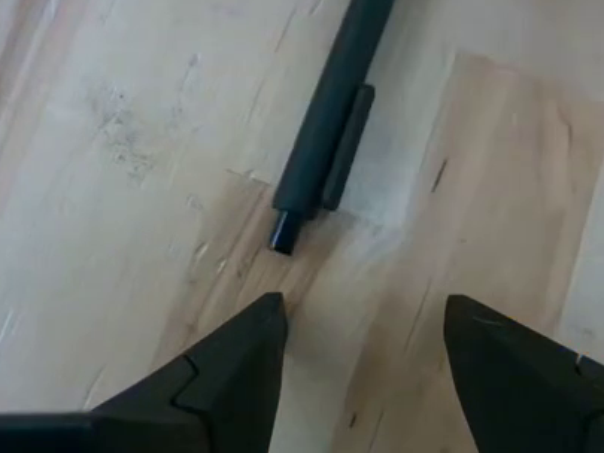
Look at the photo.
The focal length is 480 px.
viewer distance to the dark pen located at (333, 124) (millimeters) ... 108
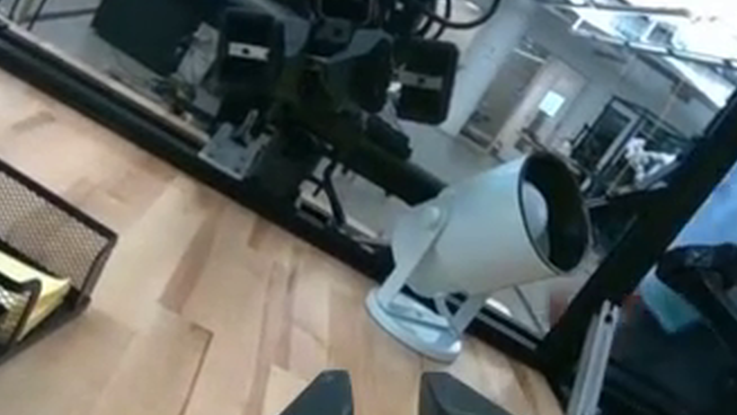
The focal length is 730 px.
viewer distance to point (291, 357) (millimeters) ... 411
